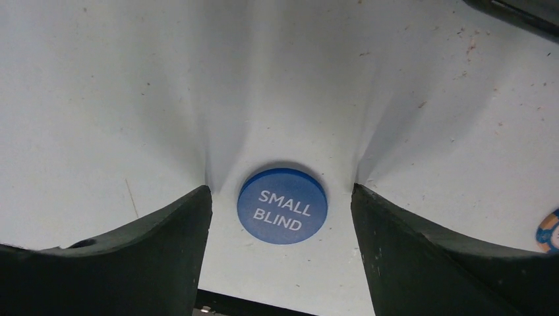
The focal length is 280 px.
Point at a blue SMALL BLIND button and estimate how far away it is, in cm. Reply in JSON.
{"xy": [282, 204], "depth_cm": 15.3}
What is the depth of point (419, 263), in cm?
7.6
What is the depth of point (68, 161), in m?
0.15
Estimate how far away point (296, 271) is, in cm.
18.1
